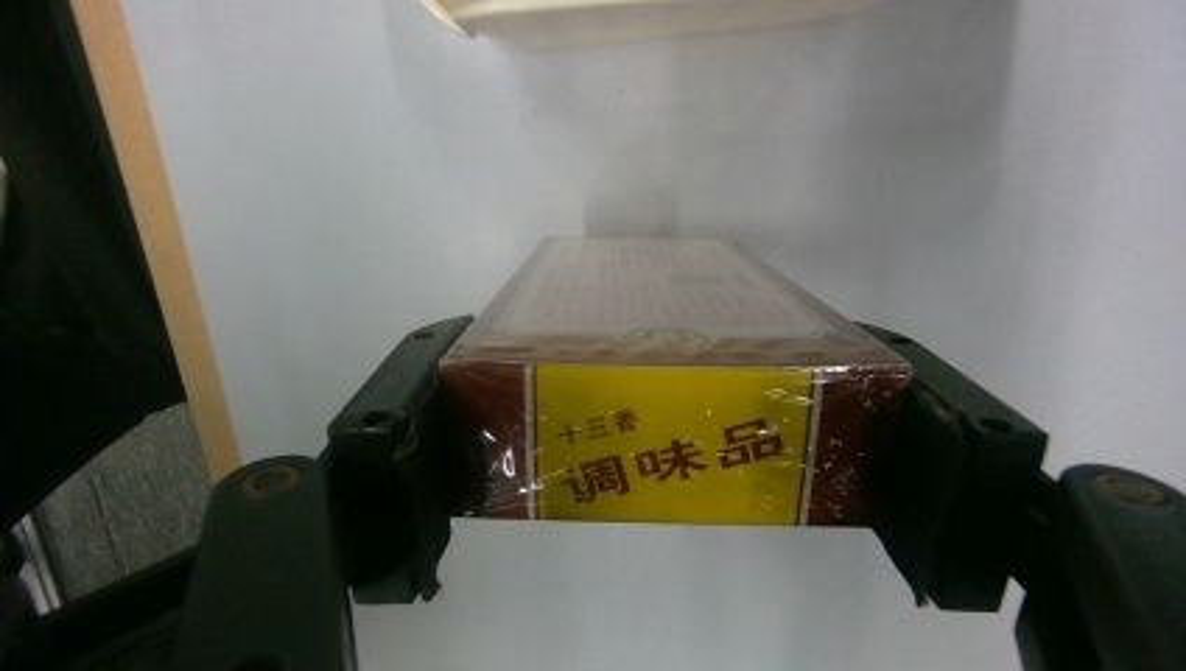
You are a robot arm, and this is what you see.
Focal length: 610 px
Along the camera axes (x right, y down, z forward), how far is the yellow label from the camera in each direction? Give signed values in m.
[0.009, 0.012, 0.067]
